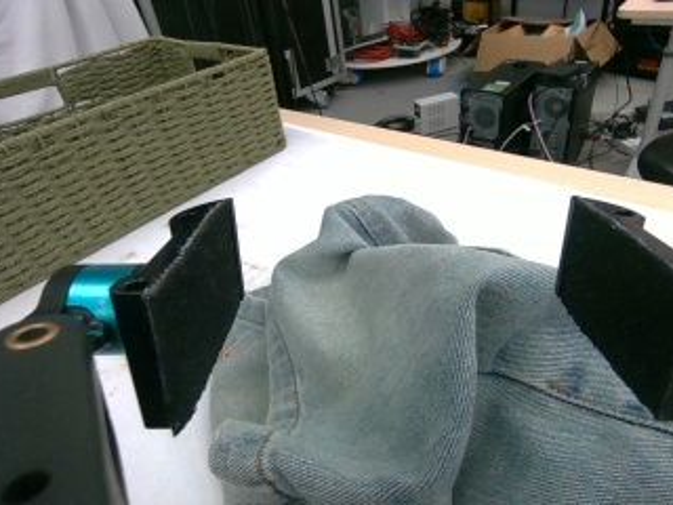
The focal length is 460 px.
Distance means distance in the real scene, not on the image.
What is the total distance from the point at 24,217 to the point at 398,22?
3020 mm

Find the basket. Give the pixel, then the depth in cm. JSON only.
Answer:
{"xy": [97, 137], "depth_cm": 41.4}

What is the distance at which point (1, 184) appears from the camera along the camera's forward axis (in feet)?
1.231

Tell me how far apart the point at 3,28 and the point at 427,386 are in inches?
81.41

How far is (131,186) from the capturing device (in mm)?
453

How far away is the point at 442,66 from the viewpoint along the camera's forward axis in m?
2.849

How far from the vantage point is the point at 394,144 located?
55.7 cm

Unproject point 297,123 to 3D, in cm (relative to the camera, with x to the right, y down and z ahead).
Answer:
(-5.4, -18.4, 65.4)

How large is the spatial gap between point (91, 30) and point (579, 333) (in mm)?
2163

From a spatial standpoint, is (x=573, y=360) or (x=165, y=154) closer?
(x=573, y=360)

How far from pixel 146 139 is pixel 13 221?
0.427 ft

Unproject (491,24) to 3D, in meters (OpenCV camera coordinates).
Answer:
(1.023, -1.508, 2.948)

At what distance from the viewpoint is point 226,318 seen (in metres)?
0.103

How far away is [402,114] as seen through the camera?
2.419 metres

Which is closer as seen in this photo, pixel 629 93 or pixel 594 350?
pixel 594 350

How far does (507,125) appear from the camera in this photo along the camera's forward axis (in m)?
1.597

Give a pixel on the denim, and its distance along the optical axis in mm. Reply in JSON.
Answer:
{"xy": [411, 348], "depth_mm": 150}

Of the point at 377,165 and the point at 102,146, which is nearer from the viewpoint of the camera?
the point at 102,146

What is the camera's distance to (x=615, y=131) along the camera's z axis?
1823mm
